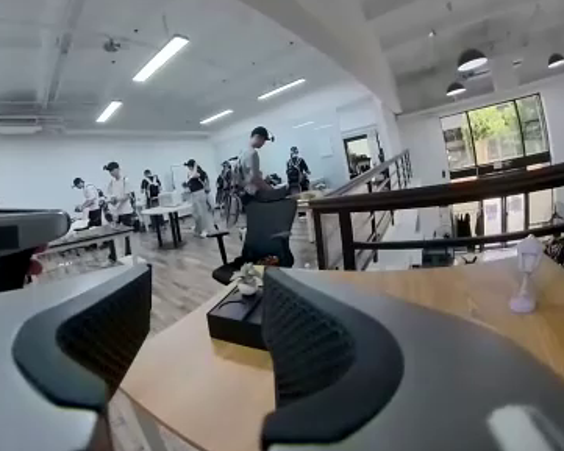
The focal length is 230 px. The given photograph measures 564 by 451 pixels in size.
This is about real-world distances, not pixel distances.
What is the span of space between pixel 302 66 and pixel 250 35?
6.419 ft

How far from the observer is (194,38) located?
3080 millimetres

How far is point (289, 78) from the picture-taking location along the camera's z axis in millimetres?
5381

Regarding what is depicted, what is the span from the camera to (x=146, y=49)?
111.92 inches

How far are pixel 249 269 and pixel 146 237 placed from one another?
204.25 inches

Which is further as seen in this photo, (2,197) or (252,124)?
(252,124)

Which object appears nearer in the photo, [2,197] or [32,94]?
[32,94]

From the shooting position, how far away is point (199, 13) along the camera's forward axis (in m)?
2.463

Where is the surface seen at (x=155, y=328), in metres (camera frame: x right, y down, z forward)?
(-1.053, 0.992, 1.935)

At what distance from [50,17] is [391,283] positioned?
4014mm

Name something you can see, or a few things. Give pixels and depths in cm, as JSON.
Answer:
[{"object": "black box", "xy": [236, 317], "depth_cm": 65.1}]

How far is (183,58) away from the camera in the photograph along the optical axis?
11.817ft

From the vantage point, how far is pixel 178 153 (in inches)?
237.76

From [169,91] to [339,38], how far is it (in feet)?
15.986

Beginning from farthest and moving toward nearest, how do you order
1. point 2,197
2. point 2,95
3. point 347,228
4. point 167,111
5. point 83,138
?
point 167,111 > point 83,138 > point 2,197 > point 2,95 > point 347,228

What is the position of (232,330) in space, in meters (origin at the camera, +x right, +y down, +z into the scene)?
(-0.123, 0.293, 0.653)

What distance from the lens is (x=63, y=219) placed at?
155mm

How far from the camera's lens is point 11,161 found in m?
2.877
